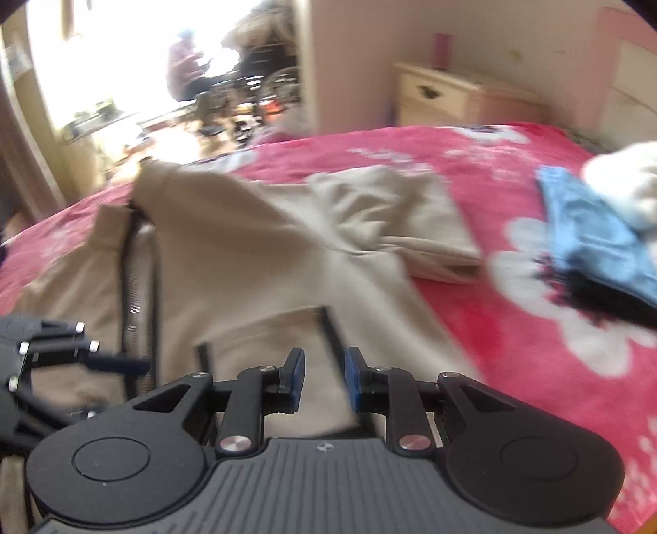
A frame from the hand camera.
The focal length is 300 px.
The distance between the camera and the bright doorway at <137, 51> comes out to 1747 millimeters.
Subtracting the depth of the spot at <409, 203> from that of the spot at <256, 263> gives -49 millimeters.
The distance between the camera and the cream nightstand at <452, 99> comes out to 862 millimeters.
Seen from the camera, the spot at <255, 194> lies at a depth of 335 millimeters.
